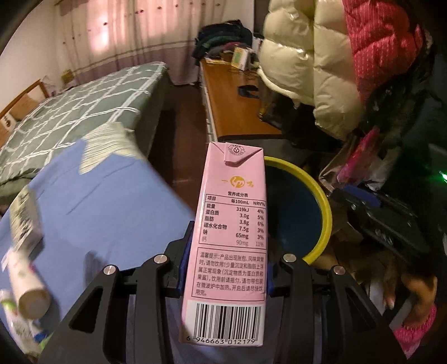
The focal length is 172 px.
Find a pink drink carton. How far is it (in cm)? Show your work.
Pixel: (232, 224)
Opposite edges: (191, 242), (267, 248)
Apparent size = sqrt((267 - 191)^2 + (248 - 242)^2) = 76 px
True size: about 3.8 cm
Depth = focal length * true size / apparent size = 172 * 3.8 / 76 = 8.6 cm
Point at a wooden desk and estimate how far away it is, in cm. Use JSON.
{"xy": [238, 112], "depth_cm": 72.0}
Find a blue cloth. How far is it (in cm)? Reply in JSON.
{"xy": [111, 210], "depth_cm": 20.1}
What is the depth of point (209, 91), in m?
0.889
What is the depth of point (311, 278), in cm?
6.1
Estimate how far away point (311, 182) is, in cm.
31.0
